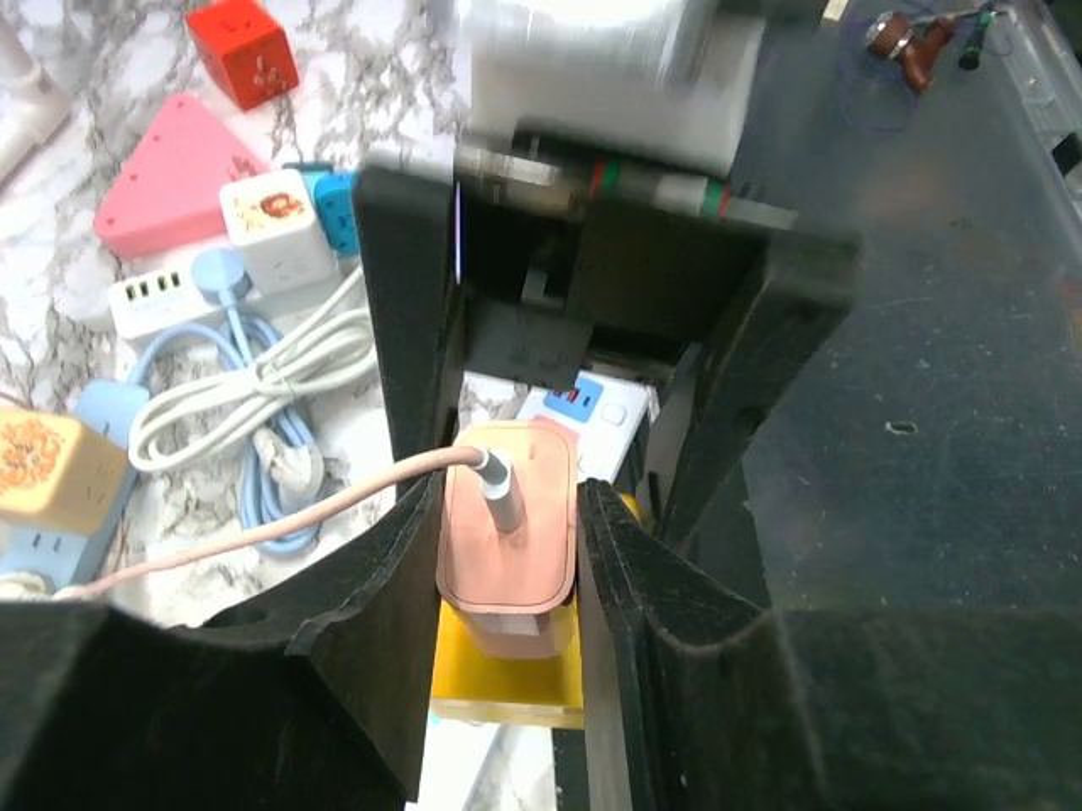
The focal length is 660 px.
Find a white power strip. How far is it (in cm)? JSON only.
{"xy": [153, 303], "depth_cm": 46.6}
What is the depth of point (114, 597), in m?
0.41
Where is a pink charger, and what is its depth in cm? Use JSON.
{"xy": [504, 578], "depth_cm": 12.6}
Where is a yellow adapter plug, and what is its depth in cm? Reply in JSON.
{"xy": [61, 472], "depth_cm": 35.5}
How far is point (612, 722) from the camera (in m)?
0.09
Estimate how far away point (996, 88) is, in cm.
67.9
